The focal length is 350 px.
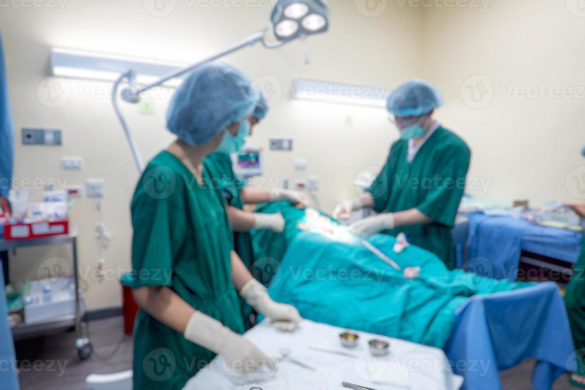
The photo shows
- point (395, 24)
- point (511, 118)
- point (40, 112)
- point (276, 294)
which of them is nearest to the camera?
point (276, 294)

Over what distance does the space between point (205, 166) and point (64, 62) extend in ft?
6.59

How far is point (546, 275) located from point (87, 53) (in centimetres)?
410

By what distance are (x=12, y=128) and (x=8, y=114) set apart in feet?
0.31

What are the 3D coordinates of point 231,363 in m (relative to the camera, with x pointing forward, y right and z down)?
(1.00, -0.18, 0.48)

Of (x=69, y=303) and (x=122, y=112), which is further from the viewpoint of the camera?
(x=122, y=112)

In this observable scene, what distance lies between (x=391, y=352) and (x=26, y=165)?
2.96m

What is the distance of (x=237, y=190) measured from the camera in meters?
2.08

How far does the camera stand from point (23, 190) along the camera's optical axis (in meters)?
2.34

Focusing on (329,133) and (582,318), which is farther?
(329,133)

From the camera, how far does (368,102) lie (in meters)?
4.12

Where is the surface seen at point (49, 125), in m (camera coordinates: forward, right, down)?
(2.77, -1.91, -0.54)

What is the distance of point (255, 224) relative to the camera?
7.04 feet

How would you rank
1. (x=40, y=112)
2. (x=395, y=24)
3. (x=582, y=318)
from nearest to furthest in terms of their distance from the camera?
1. (x=582, y=318)
2. (x=40, y=112)
3. (x=395, y=24)

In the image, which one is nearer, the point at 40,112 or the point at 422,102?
the point at 422,102

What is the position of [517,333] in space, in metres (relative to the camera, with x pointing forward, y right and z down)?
(1.43, 0.92, 0.56)

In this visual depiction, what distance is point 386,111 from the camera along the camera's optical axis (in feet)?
14.5

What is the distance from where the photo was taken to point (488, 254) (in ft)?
10.3

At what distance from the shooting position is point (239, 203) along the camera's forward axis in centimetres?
214

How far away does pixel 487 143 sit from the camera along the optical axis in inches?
156

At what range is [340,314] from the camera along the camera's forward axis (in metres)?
1.54

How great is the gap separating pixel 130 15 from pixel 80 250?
202 centimetres

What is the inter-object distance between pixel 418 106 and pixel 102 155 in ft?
8.26
